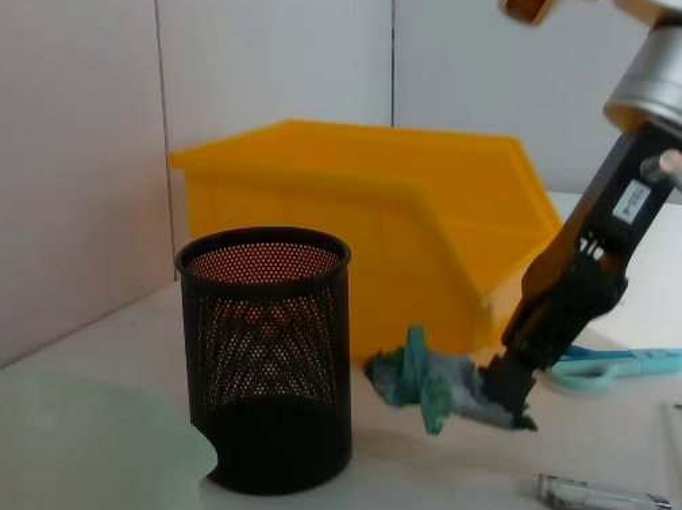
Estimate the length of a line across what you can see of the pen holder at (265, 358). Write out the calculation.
Physical span ≈ 7.6 cm
Edge pixels: (186, 361), (348, 360)
Span in pixels = sqrt((348 - 186)^2 + (361 - 360)^2) = 162 px
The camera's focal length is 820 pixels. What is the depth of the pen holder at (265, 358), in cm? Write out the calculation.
Distance from the camera = focal length * physical span / span in pixels = 820 * 7.6 / 162 = 38.5 cm
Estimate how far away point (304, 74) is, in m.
0.784
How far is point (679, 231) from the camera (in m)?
0.721
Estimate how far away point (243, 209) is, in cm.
52.1
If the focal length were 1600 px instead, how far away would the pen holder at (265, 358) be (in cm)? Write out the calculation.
Distance from the camera = focal length * physical span / span in pixels = 1600 * 7.6 / 162 = 75.1 cm
